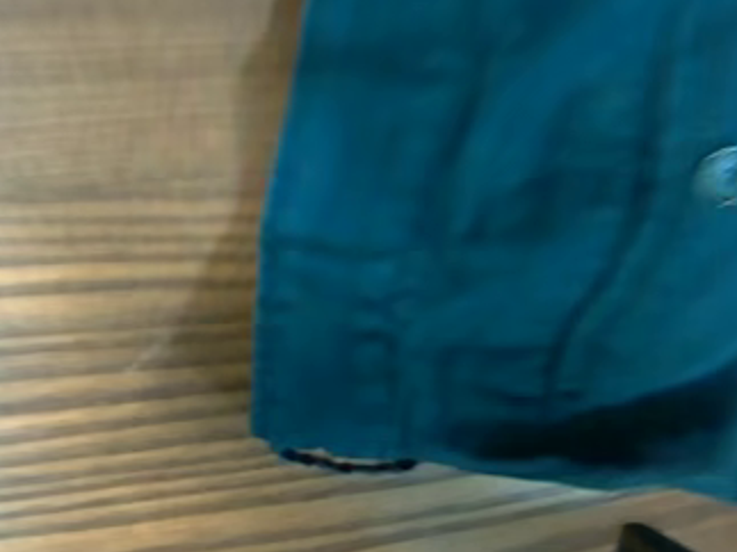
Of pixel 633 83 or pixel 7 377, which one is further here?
pixel 633 83

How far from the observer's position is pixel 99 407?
18.5 cm

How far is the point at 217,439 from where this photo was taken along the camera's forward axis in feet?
0.668

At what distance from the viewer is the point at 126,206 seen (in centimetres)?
17.1

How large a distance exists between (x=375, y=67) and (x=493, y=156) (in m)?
0.042

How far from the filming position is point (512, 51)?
197 mm

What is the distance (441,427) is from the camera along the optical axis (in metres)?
0.228

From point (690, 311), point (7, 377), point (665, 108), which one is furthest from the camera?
point (690, 311)

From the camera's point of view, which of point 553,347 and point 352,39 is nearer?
point 352,39

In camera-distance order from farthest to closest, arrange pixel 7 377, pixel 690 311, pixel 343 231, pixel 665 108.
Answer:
pixel 690 311 > pixel 665 108 > pixel 343 231 > pixel 7 377

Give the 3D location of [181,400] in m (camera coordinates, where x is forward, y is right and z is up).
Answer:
(0.194, -0.051, -0.034)

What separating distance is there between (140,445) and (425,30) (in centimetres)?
13.1

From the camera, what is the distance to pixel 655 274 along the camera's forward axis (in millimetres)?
237

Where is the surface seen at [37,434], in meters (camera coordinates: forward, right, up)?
(0.181, -0.085, -0.041)

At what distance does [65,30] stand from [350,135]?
0.072 meters

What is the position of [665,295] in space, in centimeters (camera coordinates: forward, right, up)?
(24.0, 9.1, -0.6)

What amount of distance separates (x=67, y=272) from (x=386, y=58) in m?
0.094

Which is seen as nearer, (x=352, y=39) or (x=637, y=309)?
(x=352, y=39)

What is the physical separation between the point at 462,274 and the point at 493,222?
0.055 ft

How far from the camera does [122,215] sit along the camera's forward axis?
0.171 m

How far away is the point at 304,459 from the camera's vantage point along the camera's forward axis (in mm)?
218

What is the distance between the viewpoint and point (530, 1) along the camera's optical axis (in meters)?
0.194

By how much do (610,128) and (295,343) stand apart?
0.105m
